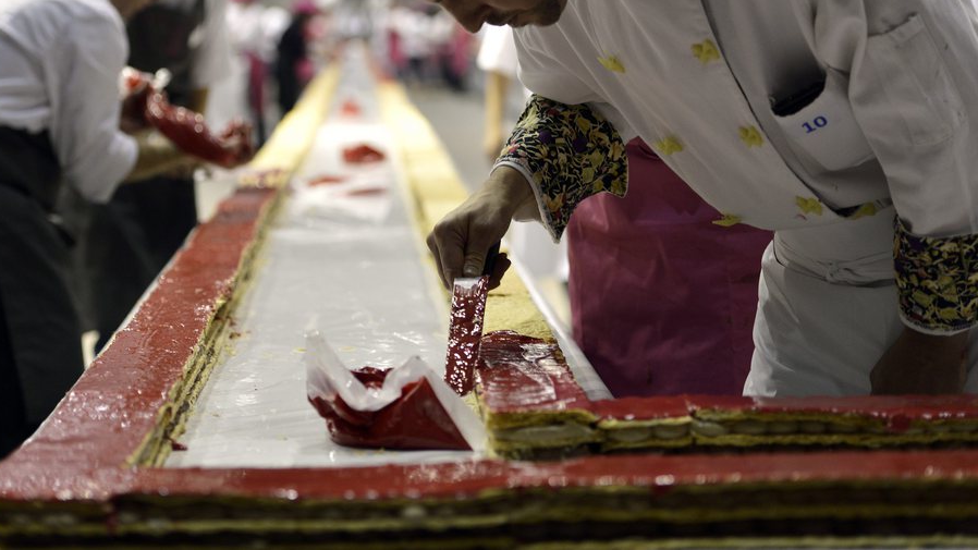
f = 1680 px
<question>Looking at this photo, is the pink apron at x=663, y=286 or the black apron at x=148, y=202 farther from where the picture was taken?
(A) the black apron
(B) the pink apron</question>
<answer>A</answer>
